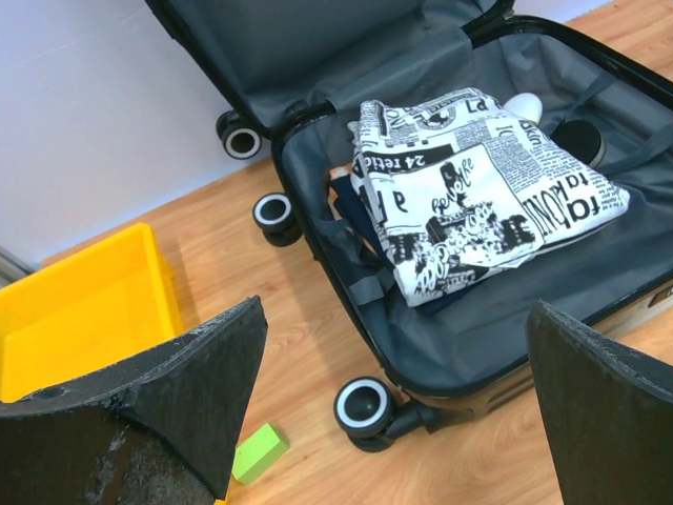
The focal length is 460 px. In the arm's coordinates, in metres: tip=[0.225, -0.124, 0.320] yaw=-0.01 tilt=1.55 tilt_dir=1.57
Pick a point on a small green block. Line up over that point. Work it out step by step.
Small green block: pixel (259, 451)
Where the gripper would land: (463, 495)
Gap right in the image ≈ -0.183 m
Gap up in the image ≈ 0.036 m
Image right, in the arm's axes = (cos(yaw), sin(yaw)) = (cos(-0.01), sin(-0.01)) = (1.000, -0.010)
Image up, in the arm's axes = (-sin(yaw), cos(yaw)) = (0.010, 1.000)
Move = gap right × image right + gap up × image up = -0.183 × (1.000, -0.010) + 0.036 × (0.010, 1.000) = (-0.183, 0.038) m
Goal = tip + move = (0.225, -0.124) + (-0.183, 0.038) = (0.042, -0.086) m
Distance to move = √((-0.183)² + 0.038²) = 0.187 m
Lined up already (within 0.02 m)? 0.187 ≥ 0.02, so no
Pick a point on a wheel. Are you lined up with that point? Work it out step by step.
Wheel: pixel (364, 400)
Where the gripper would land: (463, 495)
Gap right in the image ≈ -0.081 m
Gap up in the image ≈ 0.072 m
Image right, in the arm's axes = (cos(yaw), sin(yaw)) = (cos(-0.01), sin(-0.01)) = (1.000, -0.010)
Image up, in the arm's axes = (-sin(yaw), cos(yaw)) = (0.010, 1.000)
Move = gap right × image right + gap up × image up = -0.081 × (1.000, -0.010) + 0.072 × (0.010, 1.000) = (-0.080, 0.073) m
Goal = tip + move = (0.225, -0.124) + (-0.080, 0.073) = (0.145, -0.051) m
Distance to move = √((-0.080)² + 0.073²) = 0.108 m
Lined up (within 0.02 m)? 0.108 ≥ 0.02, so no
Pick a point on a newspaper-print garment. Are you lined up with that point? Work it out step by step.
Newspaper-print garment: pixel (478, 197)
Where the gripper would land: (463, 495)
Gap right in the image ≈ 0.042 m
Gap up in the image ≈ 0.251 m
Image right, in the arm's axes = (cos(yaw), sin(yaw)) = (cos(-0.01), sin(-0.01)) = (1.000, -0.010)
Image up, in the arm's axes = (-sin(yaw), cos(yaw)) = (0.010, 1.000)
Move = gap right × image right + gap up × image up = 0.042 × (1.000, -0.010) + 0.251 × (0.010, 1.000) = (0.045, 0.251) m
Goal = tip + move = (0.225, -0.124) + (0.045, 0.251) = (0.270, 0.127) m
Distance to move = √(0.045² + 0.251²) = 0.255 m
Lined up (within 0.02 m)? 0.255 ≥ 0.02, so no
